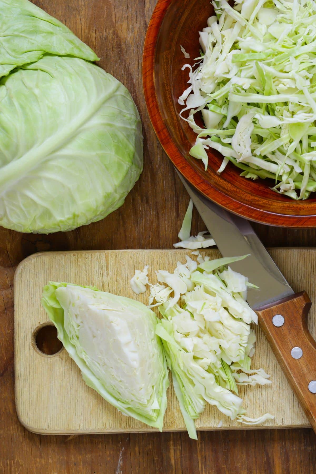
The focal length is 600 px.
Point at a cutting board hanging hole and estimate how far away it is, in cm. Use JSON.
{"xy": [46, 340], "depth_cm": 50.1}
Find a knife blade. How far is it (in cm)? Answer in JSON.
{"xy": [240, 245], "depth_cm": 46.5}
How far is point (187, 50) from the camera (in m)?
0.436
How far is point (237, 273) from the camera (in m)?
0.470
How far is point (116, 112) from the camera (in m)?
0.441
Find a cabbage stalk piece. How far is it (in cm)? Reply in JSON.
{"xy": [113, 347], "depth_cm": 45.3}
